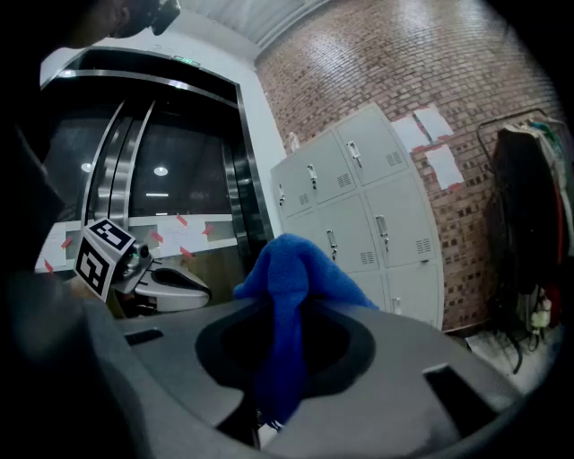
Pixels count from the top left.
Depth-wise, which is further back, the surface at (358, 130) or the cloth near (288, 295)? the surface at (358, 130)
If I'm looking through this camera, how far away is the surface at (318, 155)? about 79.1 centimeters
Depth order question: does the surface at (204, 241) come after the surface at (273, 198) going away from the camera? no
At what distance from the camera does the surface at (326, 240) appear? about 80.8 centimeters
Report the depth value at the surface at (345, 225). about 72.5 centimeters
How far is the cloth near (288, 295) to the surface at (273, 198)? about 104.3 centimeters
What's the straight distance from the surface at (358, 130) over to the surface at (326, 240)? about 67.2 centimeters
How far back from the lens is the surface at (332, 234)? about 78.4 centimeters
